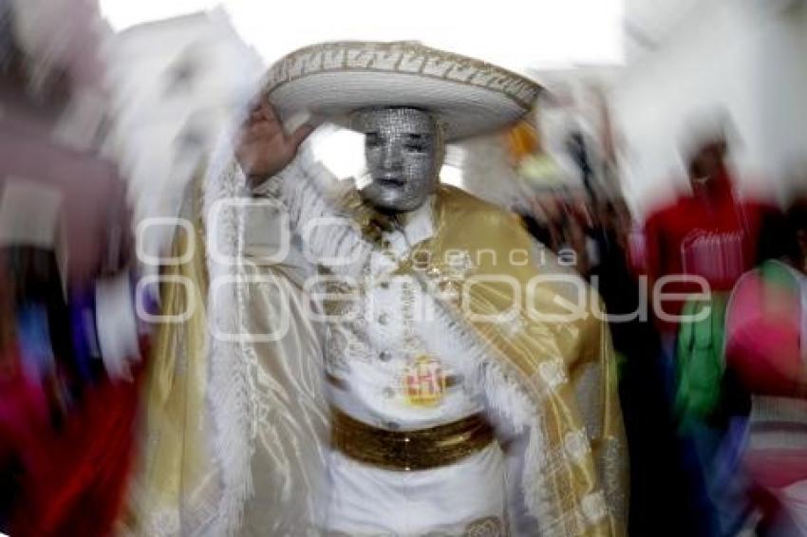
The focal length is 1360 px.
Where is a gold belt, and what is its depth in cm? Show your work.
Location: (409, 442)
Endpoints: (331, 440), (489, 442)
Size in the image = √((489 - 331)² + (442 - 440)²) = 158 px
True size ≈ 32.3 cm
Depth = focal length × true size / size in the image = 1360 × 32.3 / 158 = 278.0 cm
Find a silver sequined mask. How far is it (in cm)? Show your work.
Location: (399, 157)
Endpoints: (394, 108), (404, 211)
Size in the image = √((404 - 394)² + (211 - 108)²) = 103 px
True size ≈ 21.1 cm
Depth = focal length × true size / size in the image = 1360 × 21.1 / 103 = 278.6 cm
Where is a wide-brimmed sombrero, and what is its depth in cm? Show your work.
Location: (399, 85)
Endpoints: (268, 74), (537, 95)
Size in the image = √((537 - 268)² + (95 - 74)²) = 270 px
True size ≈ 54.4 cm
Depth = focal length × true size / size in the image = 1360 × 54.4 / 270 = 274.0 cm
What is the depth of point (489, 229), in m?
2.862
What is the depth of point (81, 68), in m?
2.901
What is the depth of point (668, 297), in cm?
311.3
